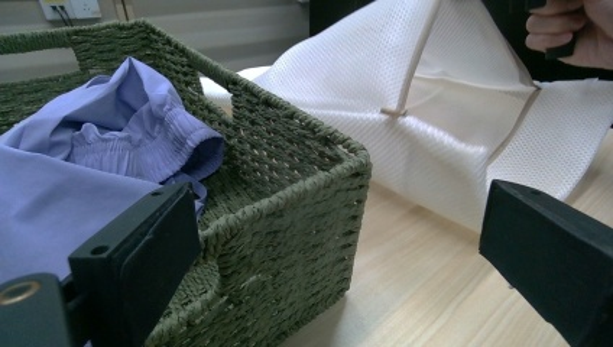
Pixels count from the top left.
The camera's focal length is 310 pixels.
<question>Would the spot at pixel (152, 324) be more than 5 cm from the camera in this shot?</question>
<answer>yes</answer>
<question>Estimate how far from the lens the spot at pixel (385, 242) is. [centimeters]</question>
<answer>26</answer>
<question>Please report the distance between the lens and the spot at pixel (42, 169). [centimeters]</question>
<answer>19</answer>
